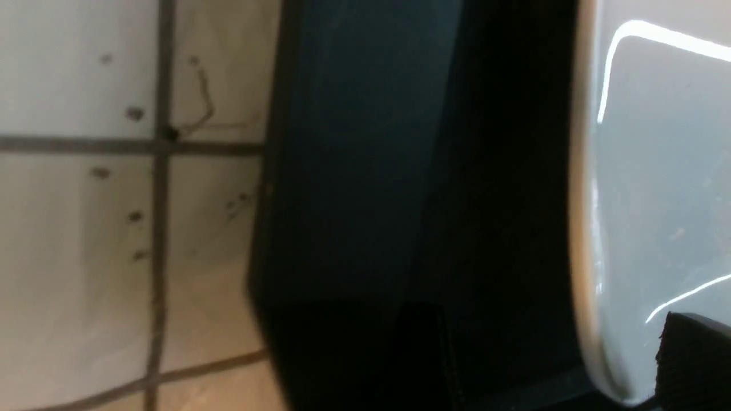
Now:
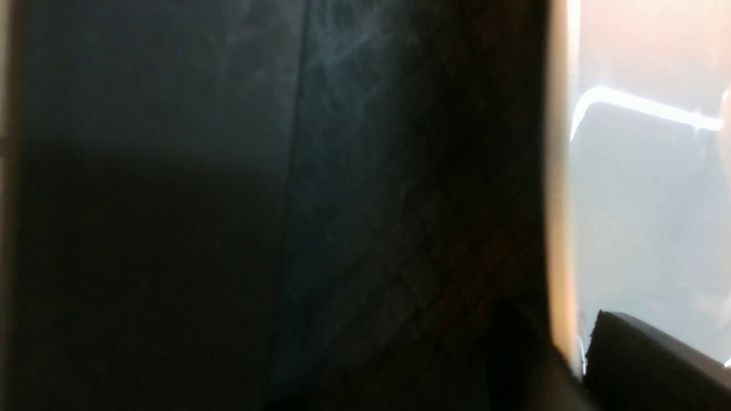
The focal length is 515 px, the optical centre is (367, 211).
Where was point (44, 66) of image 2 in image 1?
out of view
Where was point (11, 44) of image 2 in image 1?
out of view
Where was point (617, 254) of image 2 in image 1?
[693, 89]
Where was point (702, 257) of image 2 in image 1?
out of view
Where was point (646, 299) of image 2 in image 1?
[715, 138]
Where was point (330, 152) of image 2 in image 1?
out of view
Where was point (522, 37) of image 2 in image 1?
out of view
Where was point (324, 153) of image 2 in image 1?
out of view
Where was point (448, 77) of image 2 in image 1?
out of view
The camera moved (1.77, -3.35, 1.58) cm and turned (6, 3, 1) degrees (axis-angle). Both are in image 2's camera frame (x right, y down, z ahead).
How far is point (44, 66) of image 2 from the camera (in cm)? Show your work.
In image 1: out of view, so can't triangulate
Estimated depth ≈ 6.5 cm
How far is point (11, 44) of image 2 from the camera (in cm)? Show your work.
In image 1: out of view, so can't triangulate
Estimated depth ≈ 6.3 cm
